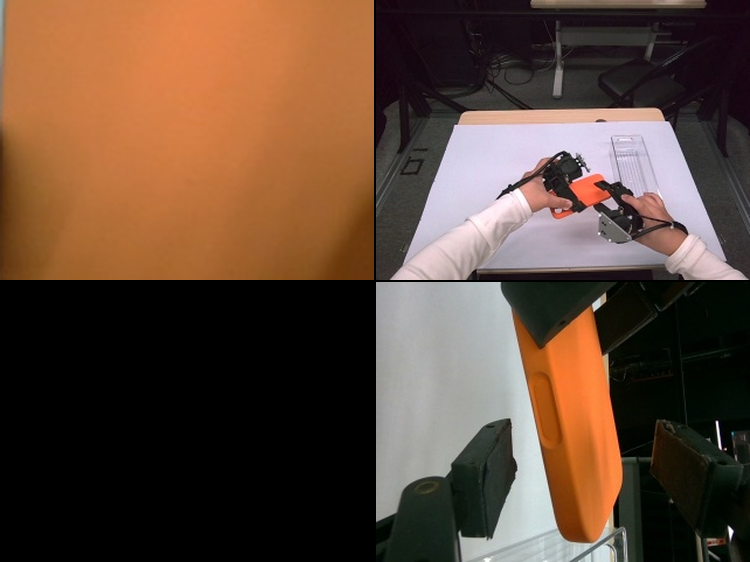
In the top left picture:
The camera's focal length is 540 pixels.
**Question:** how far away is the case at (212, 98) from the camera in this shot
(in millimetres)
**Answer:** 82 millimetres

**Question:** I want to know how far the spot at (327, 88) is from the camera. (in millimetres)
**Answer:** 83 millimetres

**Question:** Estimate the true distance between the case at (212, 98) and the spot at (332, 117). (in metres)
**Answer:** 0.019 metres

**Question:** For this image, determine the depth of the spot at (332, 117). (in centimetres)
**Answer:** 8.3 centimetres

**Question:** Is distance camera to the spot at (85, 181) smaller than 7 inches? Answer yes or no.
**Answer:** yes

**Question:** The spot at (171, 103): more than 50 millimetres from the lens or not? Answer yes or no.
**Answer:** yes

